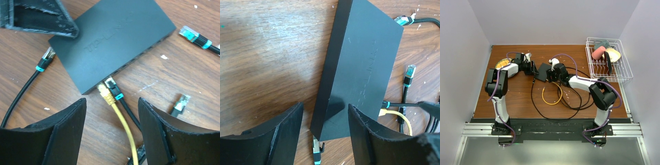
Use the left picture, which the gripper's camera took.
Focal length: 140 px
Euclidean distance to the yellow plug at (103, 91) from fingertips: 47 mm
fingertip plane to the flat dark box at (113, 37): 90 mm
end effector tip to the black plug at (111, 84) distance: 46 mm
